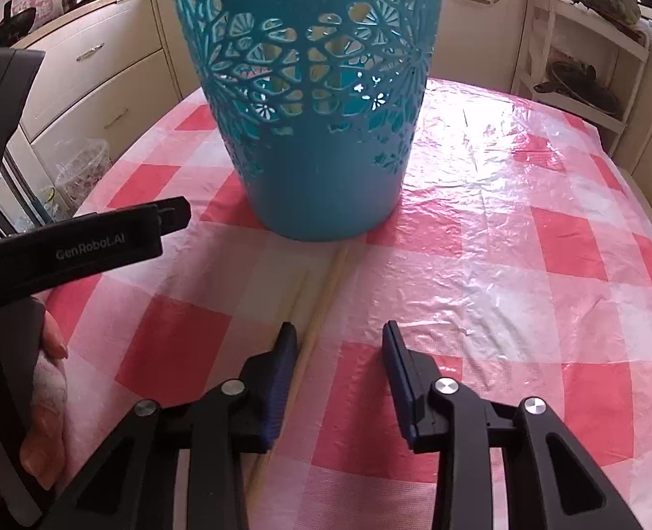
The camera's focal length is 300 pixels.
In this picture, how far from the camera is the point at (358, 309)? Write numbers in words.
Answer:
fourteen centimetres
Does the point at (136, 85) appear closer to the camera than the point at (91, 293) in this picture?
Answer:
no
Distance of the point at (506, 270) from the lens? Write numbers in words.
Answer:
fifteen centimetres
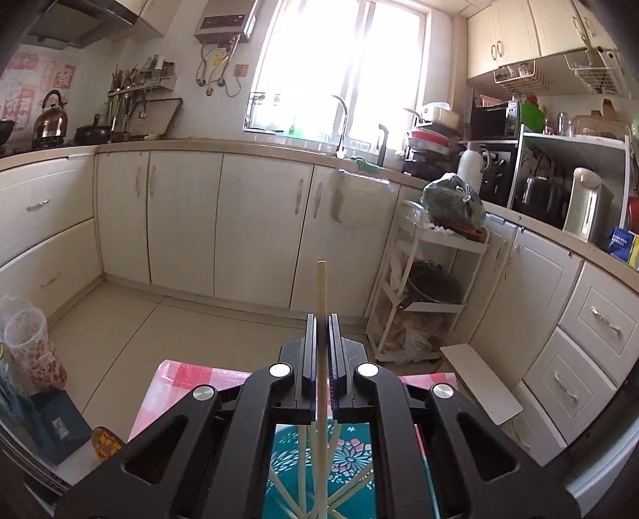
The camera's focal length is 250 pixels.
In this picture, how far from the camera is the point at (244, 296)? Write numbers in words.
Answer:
one hundred thirteen centimetres
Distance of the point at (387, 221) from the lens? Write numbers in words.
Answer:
one hundred two centimetres
